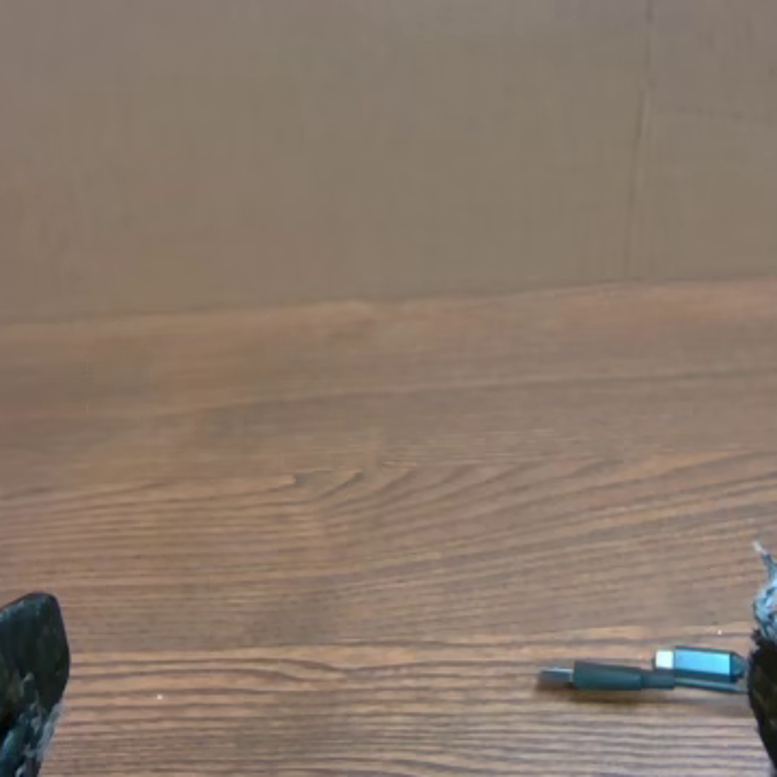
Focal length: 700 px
The small plug at pixel (657,676) sits 270mm from the camera.
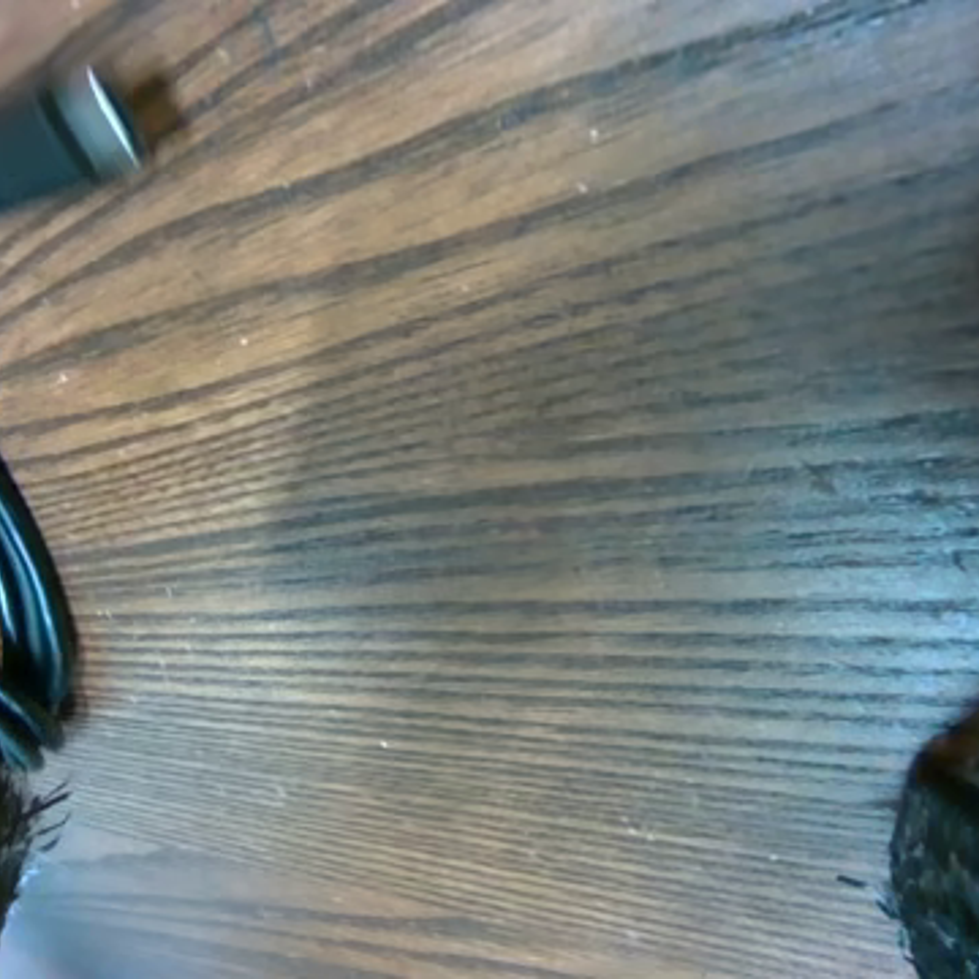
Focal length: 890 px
The plug at pixel (47,137) sits 101mm from the camera.
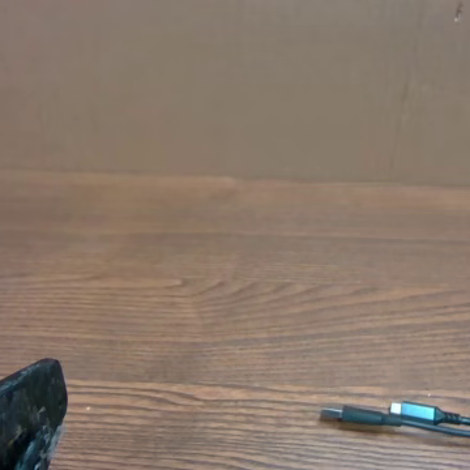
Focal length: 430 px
The silver-tipped plug at pixel (355,417) sits 273mm from the camera.
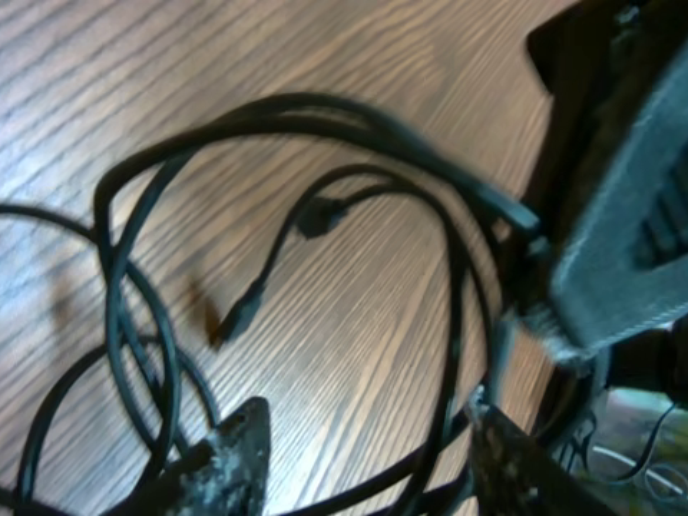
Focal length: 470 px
The small plug at pixel (320,217) sits 278mm from the camera.
